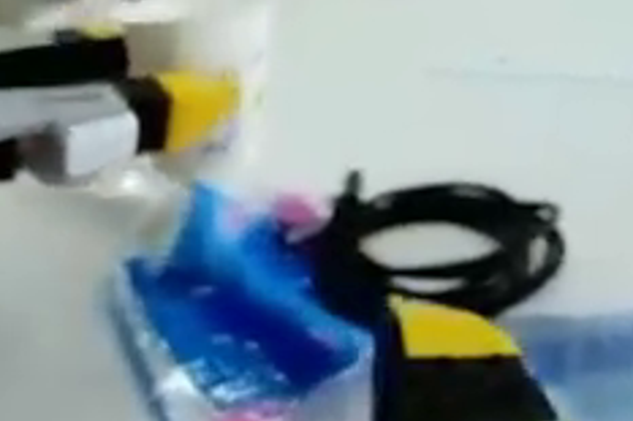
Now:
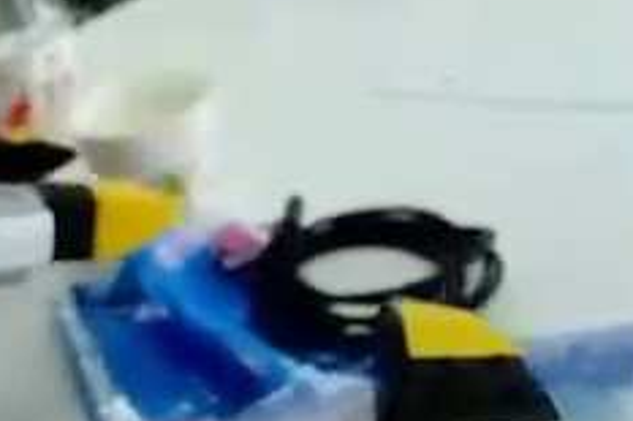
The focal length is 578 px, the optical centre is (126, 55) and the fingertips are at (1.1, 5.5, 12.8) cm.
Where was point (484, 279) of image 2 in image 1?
[547, 256]
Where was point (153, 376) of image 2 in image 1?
[214, 351]
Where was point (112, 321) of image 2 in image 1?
[169, 297]
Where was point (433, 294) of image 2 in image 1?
[492, 273]
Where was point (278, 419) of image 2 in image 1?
[348, 397]
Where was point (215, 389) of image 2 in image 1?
[281, 366]
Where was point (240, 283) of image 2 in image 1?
[303, 257]
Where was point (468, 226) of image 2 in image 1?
[531, 202]
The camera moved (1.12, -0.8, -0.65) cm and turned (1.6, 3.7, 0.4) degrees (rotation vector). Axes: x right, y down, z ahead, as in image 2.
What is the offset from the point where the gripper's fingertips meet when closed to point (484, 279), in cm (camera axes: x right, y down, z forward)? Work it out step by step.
Same point in image 1: (547, 256)
Lens distortion: too large to triangulate
Depth by eye ≈ 19.0 cm
Right of the camera ≈ 14.7 cm
Down from the camera ≈ 9.2 cm
Offset = (right, down, depth) - fingertips = (14.7, 9.2, 19.0) - (1.1, 5.5, 12.8) = (13.6, 3.7, 6.2) cm
If I closed now, would that point be between the fingertips? no
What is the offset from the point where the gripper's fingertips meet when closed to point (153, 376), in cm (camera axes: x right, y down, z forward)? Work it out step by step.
Same point in image 1: (214, 351)
Lens distortion: too large to triangulate
Depth by eye ≈ 20.7 cm
Right of the camera ≈ 1.1 cm
Down from the camera ≈ 12.9 cm
Offset = (right, down, depth) - fingertips = (1.1, 12.9, 20.7) - (1.1, 5.5, 12.8) = (0.0, 7.4, 7.9) cm
If I closed now, would that point be between the fingertips? no
